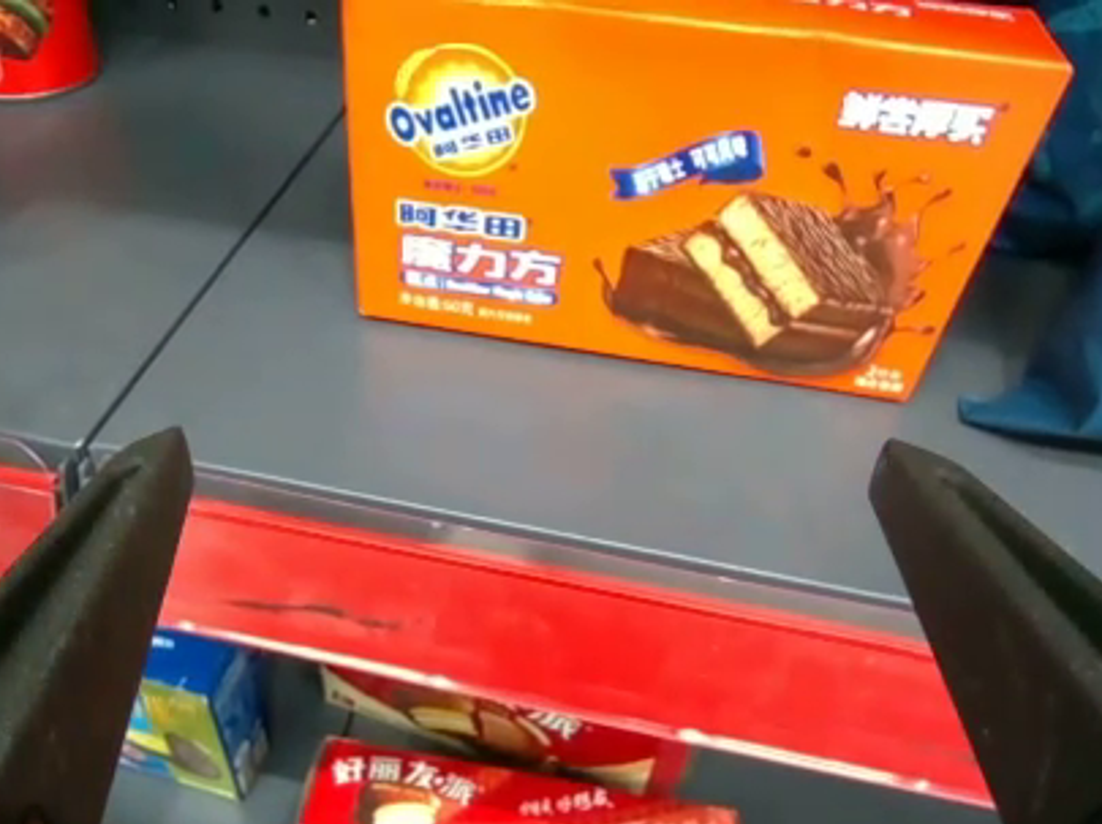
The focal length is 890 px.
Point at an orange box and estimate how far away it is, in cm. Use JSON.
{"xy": [700, 189], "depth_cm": 24.3}
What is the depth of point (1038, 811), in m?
0.087
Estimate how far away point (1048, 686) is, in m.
0.085
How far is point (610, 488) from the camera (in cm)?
24.8
